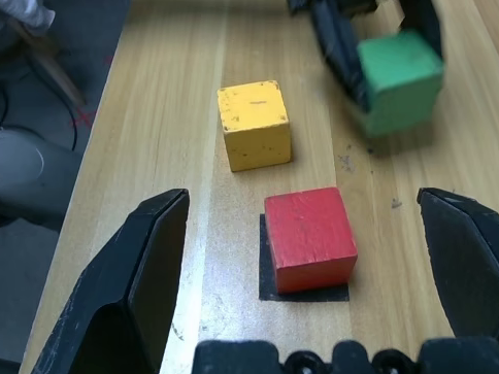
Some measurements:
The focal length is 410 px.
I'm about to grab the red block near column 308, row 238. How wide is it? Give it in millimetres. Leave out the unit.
40
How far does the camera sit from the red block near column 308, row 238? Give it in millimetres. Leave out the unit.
196
